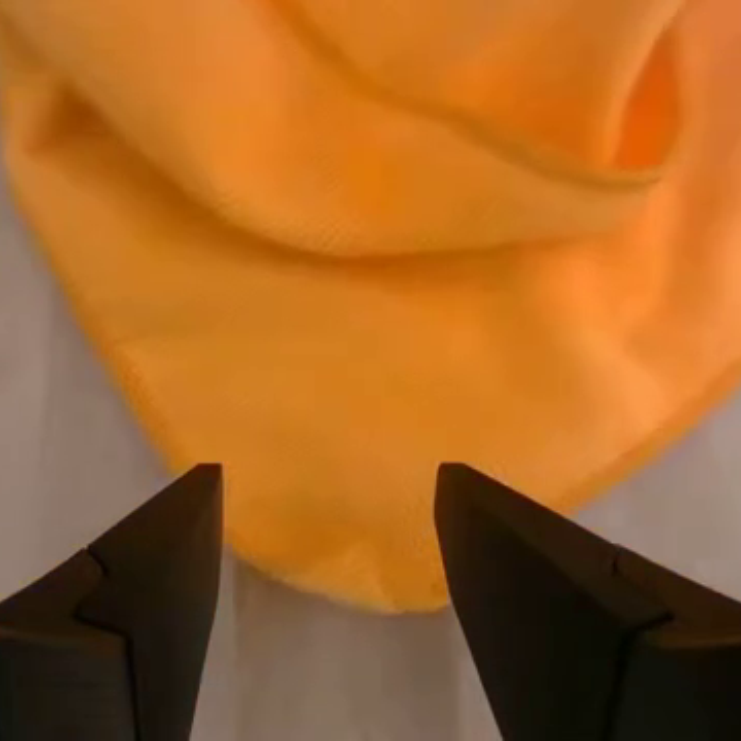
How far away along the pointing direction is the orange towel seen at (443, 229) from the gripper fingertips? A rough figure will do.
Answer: 66mm forward.
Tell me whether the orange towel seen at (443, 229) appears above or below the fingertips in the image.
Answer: In the image, the orange towel seen at (443, 229) is above the fingertips.
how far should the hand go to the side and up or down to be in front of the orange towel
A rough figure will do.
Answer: Move 29mm right and 32mm up.
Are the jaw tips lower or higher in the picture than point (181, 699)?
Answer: The jaw tips are higher in the picture.
